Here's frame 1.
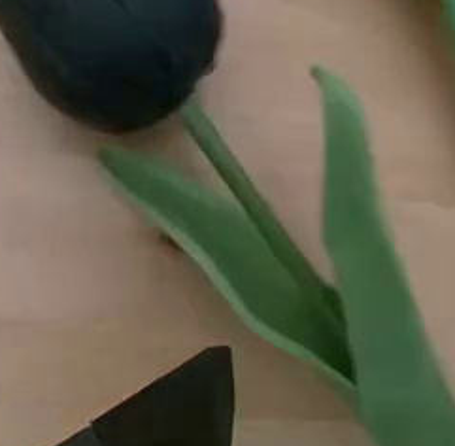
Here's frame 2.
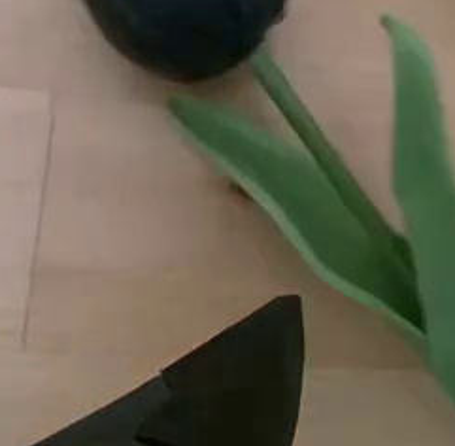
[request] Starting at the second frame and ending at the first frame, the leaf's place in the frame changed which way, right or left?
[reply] left
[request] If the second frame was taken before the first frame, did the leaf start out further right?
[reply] yes
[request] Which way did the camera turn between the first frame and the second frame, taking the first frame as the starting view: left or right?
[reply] left
